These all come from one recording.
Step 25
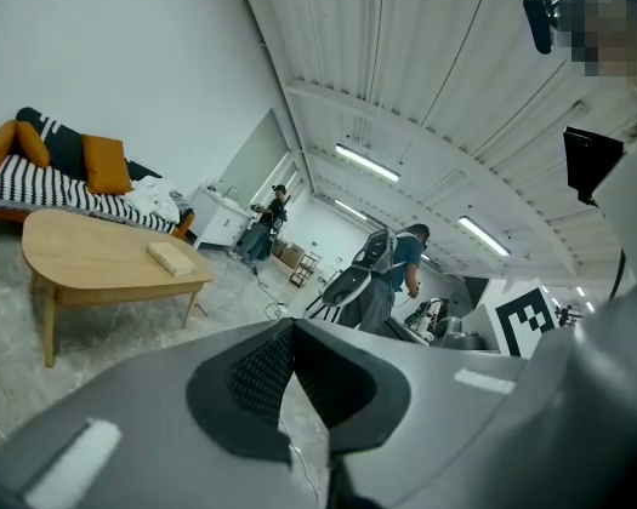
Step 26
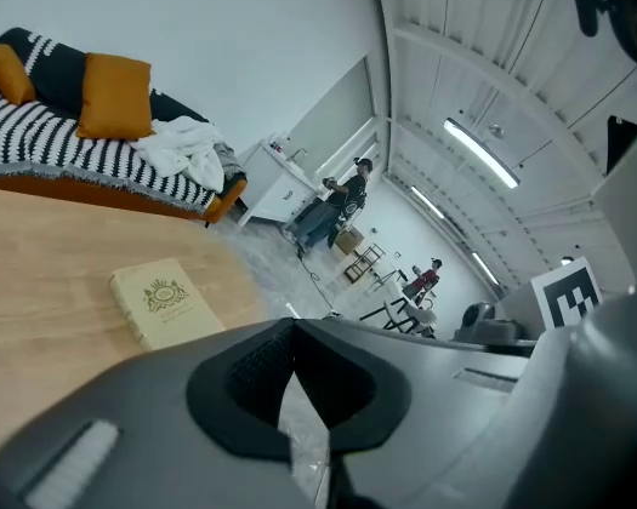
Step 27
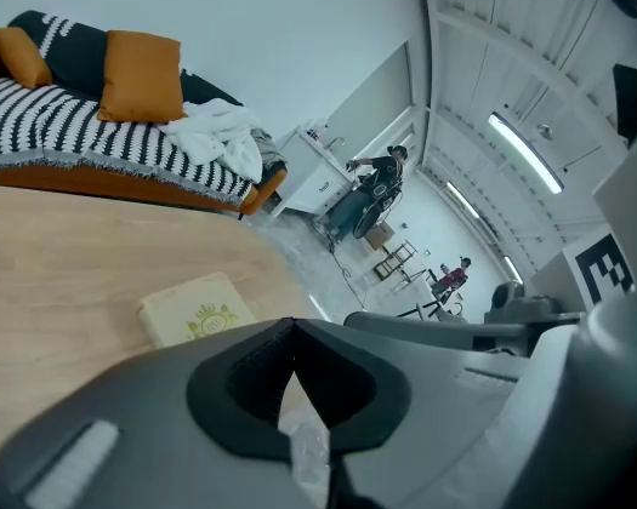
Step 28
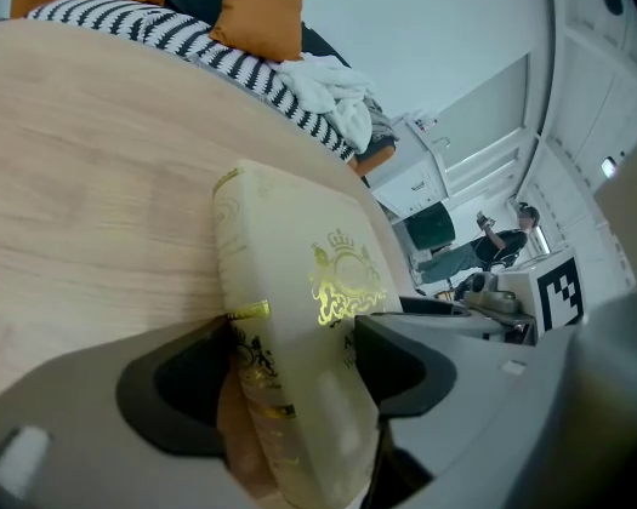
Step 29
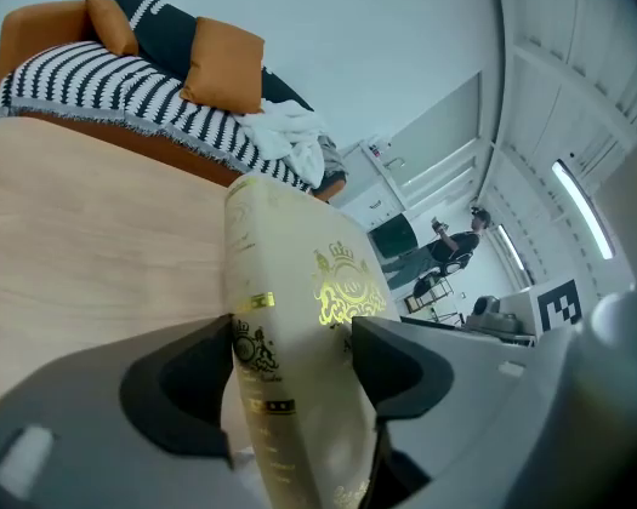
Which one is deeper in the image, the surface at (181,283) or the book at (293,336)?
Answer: the surface at (181,283)
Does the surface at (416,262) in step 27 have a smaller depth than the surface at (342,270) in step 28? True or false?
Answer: false
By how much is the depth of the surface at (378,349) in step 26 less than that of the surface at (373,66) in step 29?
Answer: 0.83 meters
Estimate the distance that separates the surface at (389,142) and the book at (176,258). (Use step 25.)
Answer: 3.00 meters
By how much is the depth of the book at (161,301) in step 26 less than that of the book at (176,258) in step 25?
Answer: 0.48 meters
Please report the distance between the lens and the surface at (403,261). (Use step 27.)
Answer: 3.31 meters
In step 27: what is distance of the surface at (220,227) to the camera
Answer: 0.44 meters
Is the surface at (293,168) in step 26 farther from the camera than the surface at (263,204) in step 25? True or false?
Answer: false
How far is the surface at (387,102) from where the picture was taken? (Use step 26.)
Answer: 2.42 meters
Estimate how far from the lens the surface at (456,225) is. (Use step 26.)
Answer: 4.16 meters
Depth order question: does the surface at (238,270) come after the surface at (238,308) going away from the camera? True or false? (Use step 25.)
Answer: true
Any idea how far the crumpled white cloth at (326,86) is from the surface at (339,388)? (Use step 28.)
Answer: 0.93 meters
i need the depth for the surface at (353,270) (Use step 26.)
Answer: 3.44 meters
